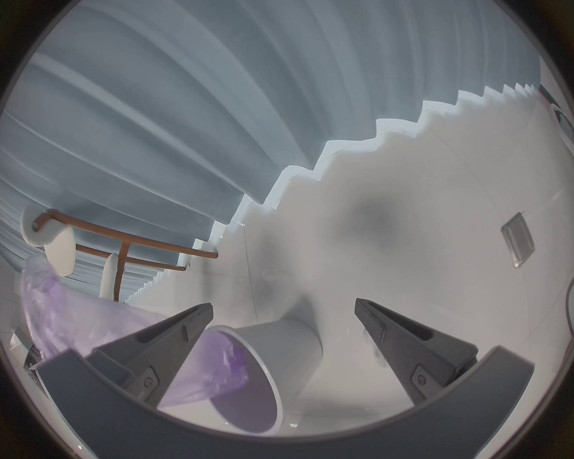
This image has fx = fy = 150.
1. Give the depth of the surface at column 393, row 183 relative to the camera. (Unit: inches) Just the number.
14.6
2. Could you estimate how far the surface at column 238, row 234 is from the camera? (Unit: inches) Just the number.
25.4
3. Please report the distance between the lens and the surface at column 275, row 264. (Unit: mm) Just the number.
502
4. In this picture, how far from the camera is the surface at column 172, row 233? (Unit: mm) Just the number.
653
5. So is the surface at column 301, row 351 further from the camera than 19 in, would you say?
no
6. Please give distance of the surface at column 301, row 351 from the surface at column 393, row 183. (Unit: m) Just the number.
0.477
